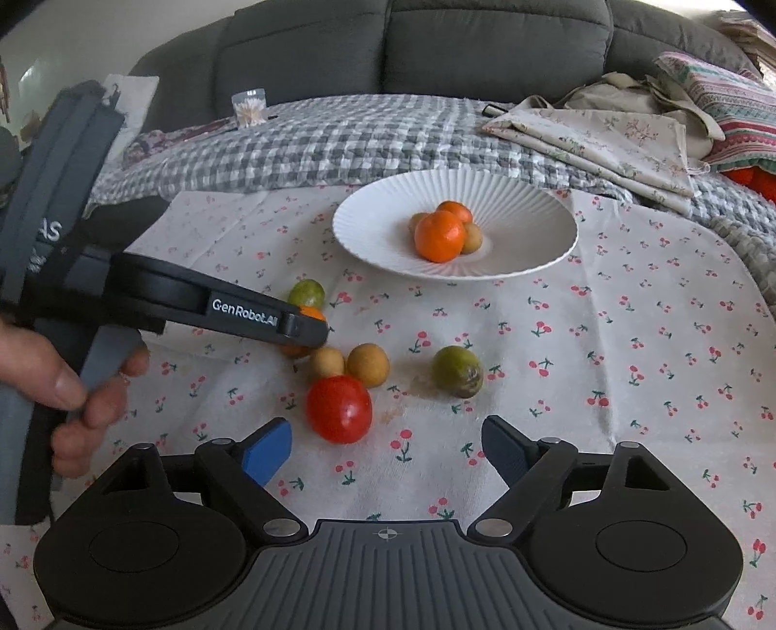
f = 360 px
Is the green fruit located at 456,368 more than 80mm wide, edge to edge? (Y/N)

N

Work out how far the red tomato is from the camera's viewpoint. A rough figure will do.

182mm

how far away is the white ribbed plate from the camera in this shot
A rough figure will do.

302mm

Give me the width of the red tomato, please. A rough figure will do.

35mm

